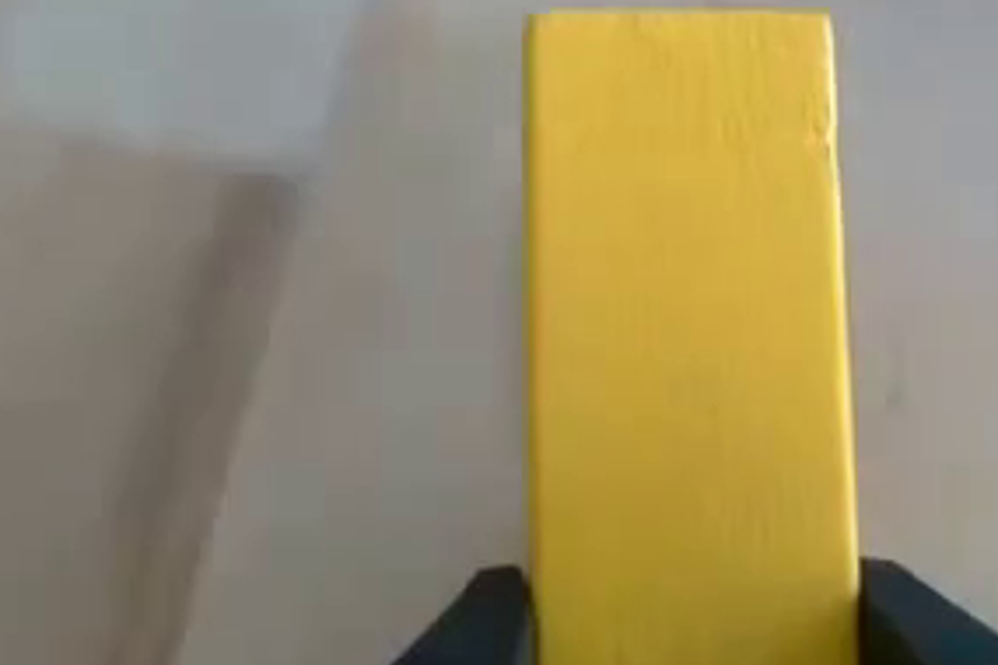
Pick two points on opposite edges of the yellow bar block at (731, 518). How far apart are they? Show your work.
Actual size ~ 2.8 cm
Edges: (533, 520), (851, 517)
Apparent size = sqrt((851 - 533)**2 + (520 - 517)**2) = 318 px
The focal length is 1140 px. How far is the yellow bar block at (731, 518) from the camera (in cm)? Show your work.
Distance = focal length * actual size / apparent size = 1140 * 2.8 / 318 = 10.0 cm
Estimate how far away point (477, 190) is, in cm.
13.5
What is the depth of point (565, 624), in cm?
9.7
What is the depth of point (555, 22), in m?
0.101
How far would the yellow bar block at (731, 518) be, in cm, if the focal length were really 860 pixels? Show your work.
Distance = focal length * actual size / apparent size = 860 * 2.8 / 318 = 7.6 cm
